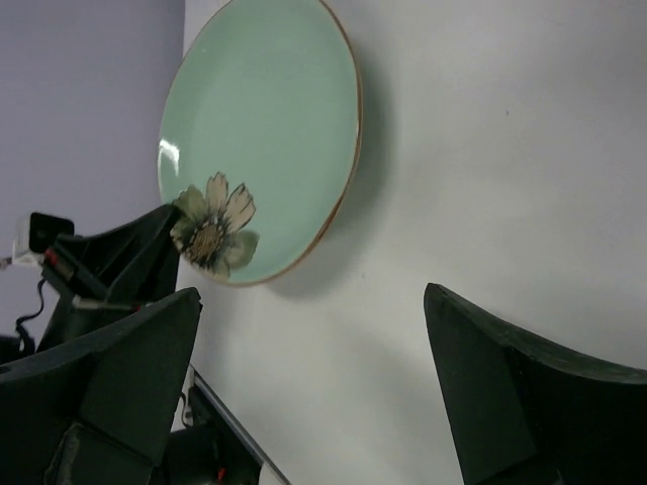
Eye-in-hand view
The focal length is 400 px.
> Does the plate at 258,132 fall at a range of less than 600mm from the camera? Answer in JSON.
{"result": true}
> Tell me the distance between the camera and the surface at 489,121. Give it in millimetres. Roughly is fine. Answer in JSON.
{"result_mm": 185}
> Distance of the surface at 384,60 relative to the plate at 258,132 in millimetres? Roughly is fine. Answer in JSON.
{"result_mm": 110}
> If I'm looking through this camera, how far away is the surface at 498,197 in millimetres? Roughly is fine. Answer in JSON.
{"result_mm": 181}
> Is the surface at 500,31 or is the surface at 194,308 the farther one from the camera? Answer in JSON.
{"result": "surface at 500,31"}
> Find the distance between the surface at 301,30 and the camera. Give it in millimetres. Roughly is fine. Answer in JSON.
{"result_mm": 266}
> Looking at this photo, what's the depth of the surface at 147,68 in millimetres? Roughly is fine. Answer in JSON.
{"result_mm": 601}
